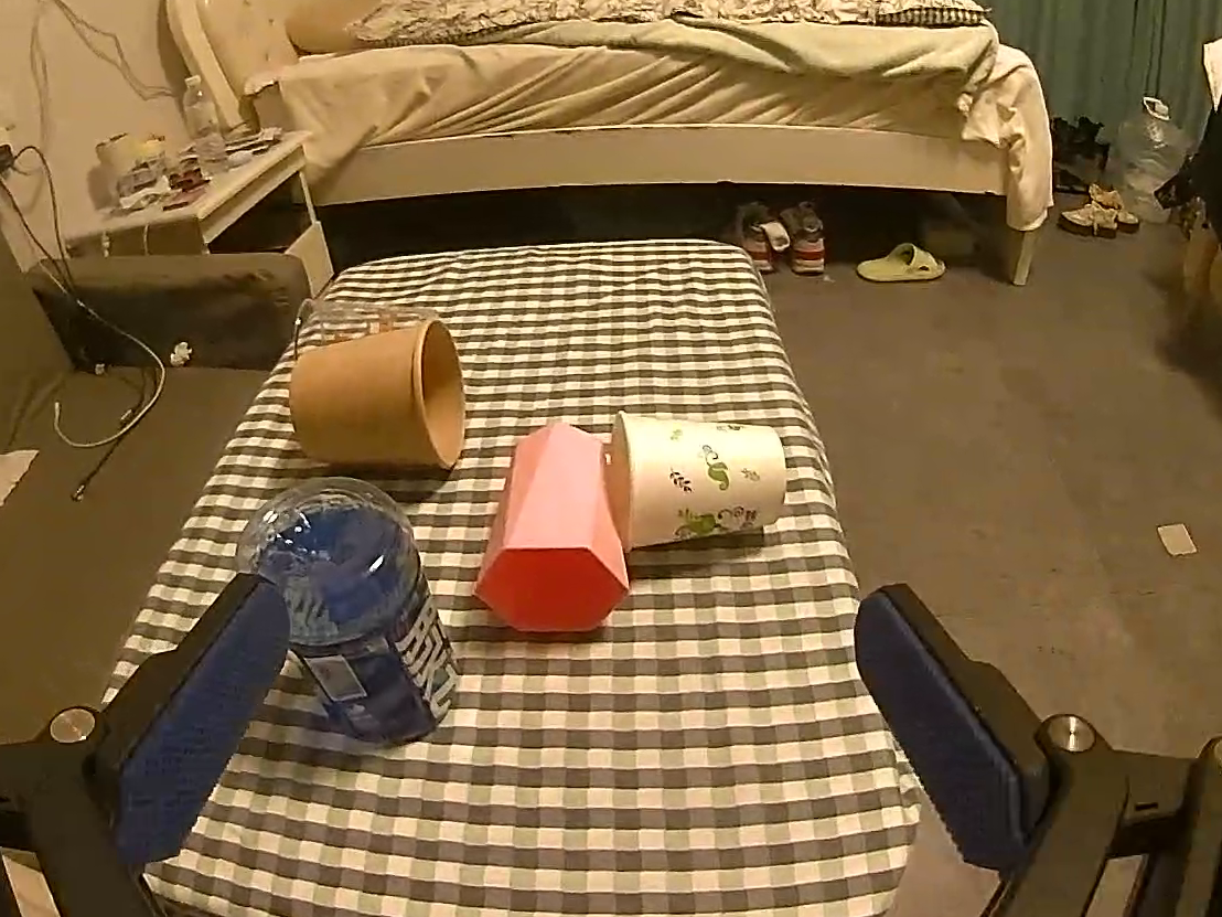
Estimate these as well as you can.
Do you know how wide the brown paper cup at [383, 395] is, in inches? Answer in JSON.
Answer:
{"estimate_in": 3.0}
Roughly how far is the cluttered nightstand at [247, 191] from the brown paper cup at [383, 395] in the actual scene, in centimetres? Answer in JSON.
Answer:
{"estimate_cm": 107.5}
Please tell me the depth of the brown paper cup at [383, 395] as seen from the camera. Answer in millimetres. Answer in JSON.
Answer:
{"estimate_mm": 363}
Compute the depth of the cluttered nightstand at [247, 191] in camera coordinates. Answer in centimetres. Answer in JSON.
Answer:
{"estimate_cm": 120.2}
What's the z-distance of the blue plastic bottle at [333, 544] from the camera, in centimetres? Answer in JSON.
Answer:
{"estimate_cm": 24.0}
